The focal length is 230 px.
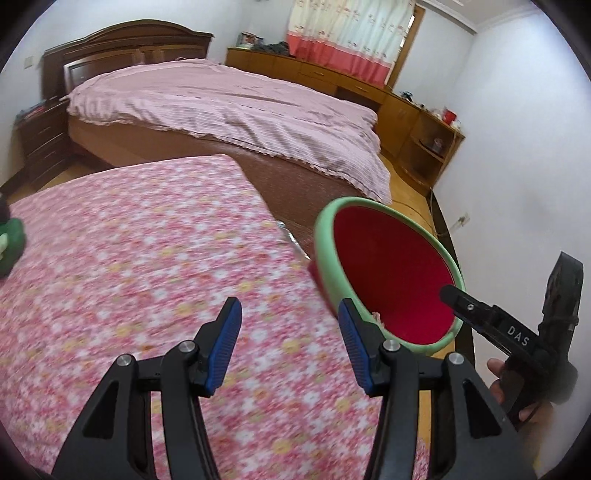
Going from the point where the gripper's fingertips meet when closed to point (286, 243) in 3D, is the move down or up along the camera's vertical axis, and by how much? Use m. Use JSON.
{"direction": "up", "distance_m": 0.036}

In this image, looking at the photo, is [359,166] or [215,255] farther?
[359,166]

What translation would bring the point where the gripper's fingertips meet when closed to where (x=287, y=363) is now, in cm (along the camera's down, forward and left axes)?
(6.2, 3.6, 0.4)

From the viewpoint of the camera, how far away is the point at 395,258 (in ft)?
1.25

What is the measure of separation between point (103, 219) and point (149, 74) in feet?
5.61

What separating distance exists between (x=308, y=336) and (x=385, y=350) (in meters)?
0.12

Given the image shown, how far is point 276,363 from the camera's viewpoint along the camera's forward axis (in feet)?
0.54

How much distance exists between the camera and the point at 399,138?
2.27 metres

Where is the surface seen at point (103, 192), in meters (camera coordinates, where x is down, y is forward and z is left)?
(-0.072, 0.229, 0.264)

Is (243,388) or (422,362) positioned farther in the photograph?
(243,388)

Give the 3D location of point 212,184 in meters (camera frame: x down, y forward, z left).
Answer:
(-0.084, 0.299, 0.114)

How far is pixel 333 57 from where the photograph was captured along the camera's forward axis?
7.467 feet

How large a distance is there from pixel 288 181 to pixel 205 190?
1.366ft

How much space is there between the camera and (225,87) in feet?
3.63

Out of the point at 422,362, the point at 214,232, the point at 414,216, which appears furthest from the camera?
the point at 414,216

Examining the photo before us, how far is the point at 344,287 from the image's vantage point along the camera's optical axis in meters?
0.20

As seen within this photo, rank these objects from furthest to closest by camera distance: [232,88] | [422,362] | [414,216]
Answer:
1. [414,216]
2. [232,88]
3. [422,362]

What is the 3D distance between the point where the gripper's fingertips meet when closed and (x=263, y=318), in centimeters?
6.9

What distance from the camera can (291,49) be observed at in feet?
7.12

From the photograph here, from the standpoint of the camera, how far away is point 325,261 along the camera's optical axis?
21.8 cm

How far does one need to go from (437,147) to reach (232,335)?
8.435 feet

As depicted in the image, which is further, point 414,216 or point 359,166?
point 414,216

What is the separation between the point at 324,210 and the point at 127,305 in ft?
0.77

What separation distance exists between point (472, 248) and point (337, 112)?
46.49 inches

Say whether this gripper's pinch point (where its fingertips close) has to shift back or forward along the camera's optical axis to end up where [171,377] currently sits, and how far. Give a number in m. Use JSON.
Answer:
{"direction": "back", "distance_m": 0.072}

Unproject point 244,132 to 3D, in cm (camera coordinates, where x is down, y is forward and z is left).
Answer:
(-37.1, 67.4, 15.9)

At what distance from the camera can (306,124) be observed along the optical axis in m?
0.75
